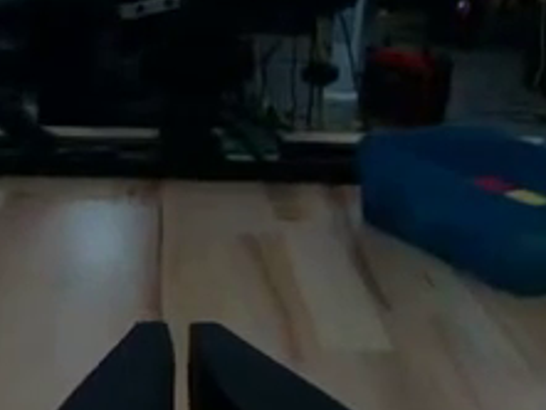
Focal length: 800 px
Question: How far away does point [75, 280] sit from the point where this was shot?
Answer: The depth is 532 millimetres.

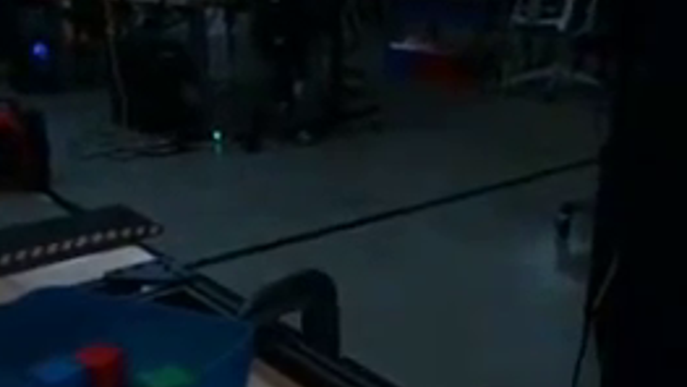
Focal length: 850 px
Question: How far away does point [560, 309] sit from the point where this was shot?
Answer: The depth is 2727 millimetres.

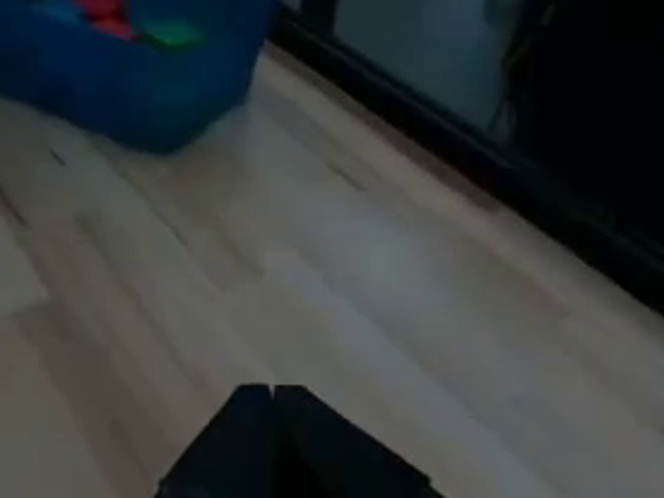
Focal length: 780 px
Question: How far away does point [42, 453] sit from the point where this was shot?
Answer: The depth is 268 millimetres.

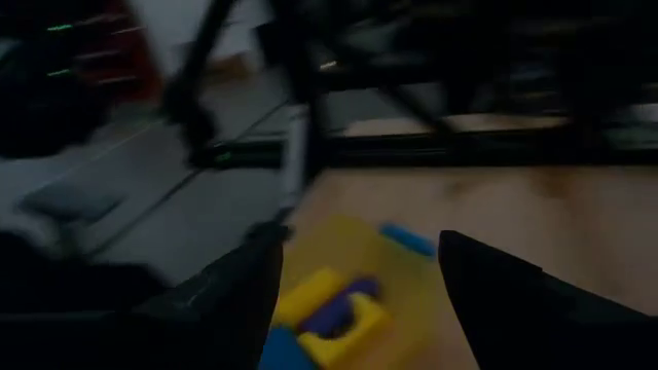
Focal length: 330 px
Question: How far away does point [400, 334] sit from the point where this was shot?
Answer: The depth is 259 millimetres.

